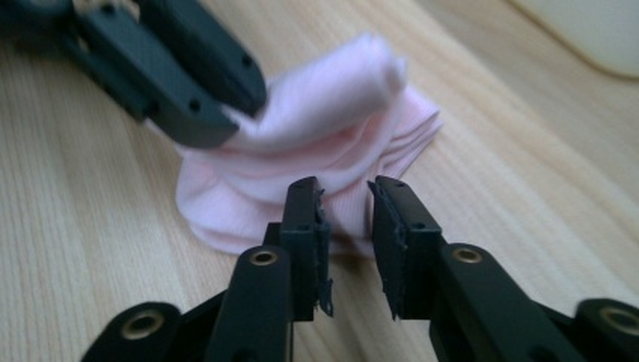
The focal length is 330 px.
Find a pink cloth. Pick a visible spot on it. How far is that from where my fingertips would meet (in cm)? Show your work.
Where the fingertips would meet: pixel (344, 200), depth ≈ 11.2 cm
Pink cloth: pixel (309, 125), depth ≈ 9.0 cm
Ahead = object depth - fingertip depth = 9.0 - 11.2 = -2.2 cm
Right of the fingertips ≈ -1.1 cm
Down from the fingertips ≈ -2.2 cm
Straight-line distance = √(ahead² + right² + down²) = √((-2.2)² + (-1.1)² + (-2.2)²) = 3.3 cm
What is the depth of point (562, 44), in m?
0.158
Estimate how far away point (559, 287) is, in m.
0.108
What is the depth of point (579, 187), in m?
0.125
